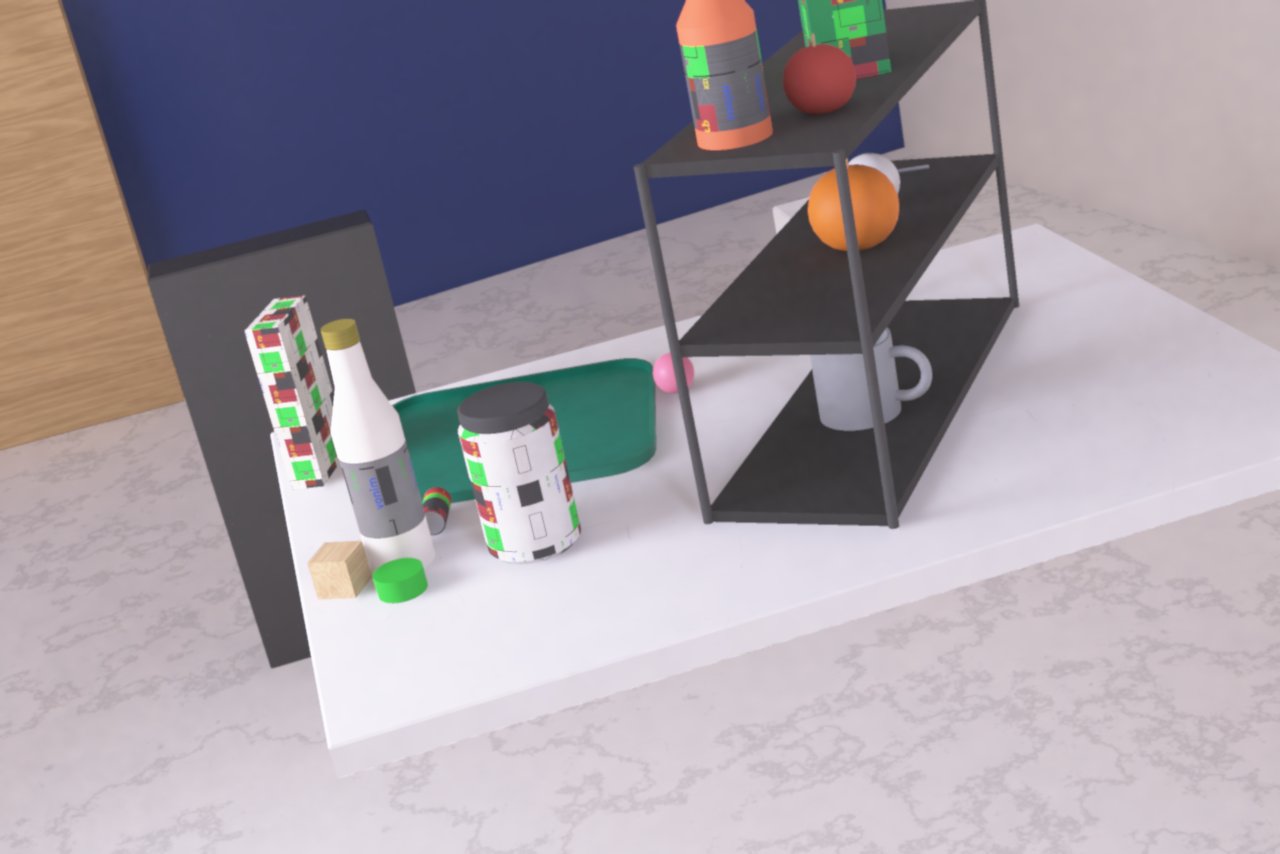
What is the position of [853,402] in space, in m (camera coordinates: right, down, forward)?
(0.197, -0.023, 1.635)

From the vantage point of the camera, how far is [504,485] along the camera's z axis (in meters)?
1.514

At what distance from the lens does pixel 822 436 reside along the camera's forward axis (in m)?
1.648

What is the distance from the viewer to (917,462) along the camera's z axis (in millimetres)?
1562

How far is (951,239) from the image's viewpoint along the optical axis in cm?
480.5

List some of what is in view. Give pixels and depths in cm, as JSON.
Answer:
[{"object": "box", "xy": [295, 389], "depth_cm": 174.6}, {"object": "cube", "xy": [339, 570], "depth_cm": 154.3}]

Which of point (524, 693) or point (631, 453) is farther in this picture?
point (631, 453)

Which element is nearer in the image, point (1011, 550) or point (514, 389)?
point (1011, 550)

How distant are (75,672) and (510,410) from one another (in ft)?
7.432

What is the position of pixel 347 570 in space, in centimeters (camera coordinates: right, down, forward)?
(-25.4, 12.5, 154.1)

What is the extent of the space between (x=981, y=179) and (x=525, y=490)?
0.578 metres

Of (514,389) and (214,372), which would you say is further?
(214,372)

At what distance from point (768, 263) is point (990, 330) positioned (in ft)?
0.971

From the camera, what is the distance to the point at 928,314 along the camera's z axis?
1875mm

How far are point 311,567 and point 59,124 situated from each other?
3.252 metres

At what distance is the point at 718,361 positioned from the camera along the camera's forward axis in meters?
1.896

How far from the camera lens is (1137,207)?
4634 mm

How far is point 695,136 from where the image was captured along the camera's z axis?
147.8 cm
